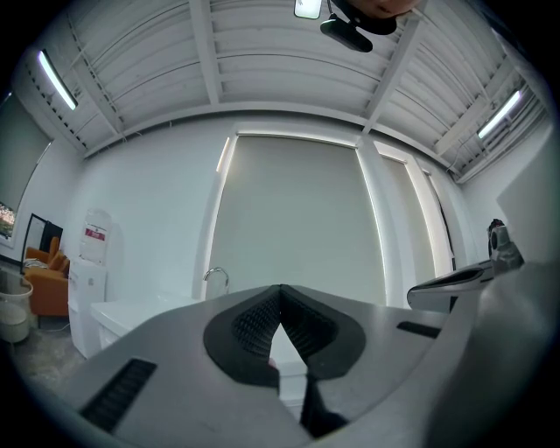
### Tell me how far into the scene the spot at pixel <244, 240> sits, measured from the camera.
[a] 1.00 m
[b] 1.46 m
[a] 1.00 m

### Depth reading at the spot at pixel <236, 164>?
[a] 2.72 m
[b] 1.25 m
[b] 1.25 m

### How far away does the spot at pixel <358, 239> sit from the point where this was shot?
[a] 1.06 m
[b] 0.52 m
[a] 1.06 m

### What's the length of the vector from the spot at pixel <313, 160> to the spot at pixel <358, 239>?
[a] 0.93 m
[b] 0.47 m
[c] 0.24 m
[a] 0.93 m

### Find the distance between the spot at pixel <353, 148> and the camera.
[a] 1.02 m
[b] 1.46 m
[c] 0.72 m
[b] 1.46 m

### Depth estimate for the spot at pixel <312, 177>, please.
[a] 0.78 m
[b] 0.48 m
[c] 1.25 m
[c] 1.25 m

